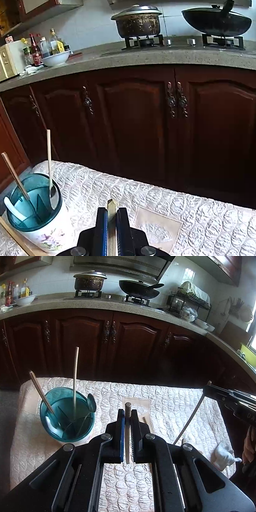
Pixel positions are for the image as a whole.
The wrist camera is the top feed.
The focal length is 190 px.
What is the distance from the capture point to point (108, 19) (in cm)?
122.4

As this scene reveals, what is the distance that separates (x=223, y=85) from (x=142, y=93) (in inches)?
13.27

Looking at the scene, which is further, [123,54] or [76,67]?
[76,67]

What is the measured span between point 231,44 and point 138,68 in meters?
0.494

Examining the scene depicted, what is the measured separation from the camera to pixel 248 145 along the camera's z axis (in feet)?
2.294

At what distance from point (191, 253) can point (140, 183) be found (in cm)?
19.4

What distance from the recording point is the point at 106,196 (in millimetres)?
423

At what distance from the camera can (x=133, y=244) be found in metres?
0.079

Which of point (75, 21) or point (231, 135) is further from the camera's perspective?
point (75, 21)

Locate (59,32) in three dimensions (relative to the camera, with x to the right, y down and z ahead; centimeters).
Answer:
(-53.8, -83.5, 140.3)

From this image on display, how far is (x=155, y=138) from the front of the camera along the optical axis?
888mm

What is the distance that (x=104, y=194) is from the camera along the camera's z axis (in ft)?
1.399

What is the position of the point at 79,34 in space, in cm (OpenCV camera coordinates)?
(-35.0, -75.6, 135.9)

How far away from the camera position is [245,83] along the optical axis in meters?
0.606

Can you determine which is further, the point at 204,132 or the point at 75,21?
the point at 75,21

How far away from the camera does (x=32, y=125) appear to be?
1.198 m

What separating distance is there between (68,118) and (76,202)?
0.685 m
